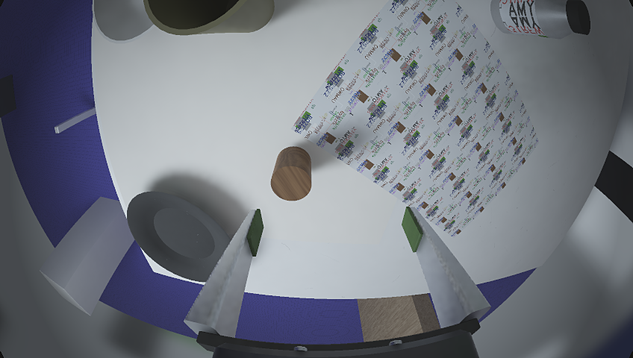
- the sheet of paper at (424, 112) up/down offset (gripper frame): Up: 55 millimetres.
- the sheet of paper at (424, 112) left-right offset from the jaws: Right: 97 millimetres.
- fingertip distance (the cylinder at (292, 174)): 58 millimetres.
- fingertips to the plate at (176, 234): Left: 215 millimetres, then down: 110 millimetres, then forward: 82 millimetres.
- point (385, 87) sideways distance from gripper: Right: 52 millimetres.
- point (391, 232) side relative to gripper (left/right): Right.
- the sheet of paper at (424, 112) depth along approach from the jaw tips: 94 millimetres.
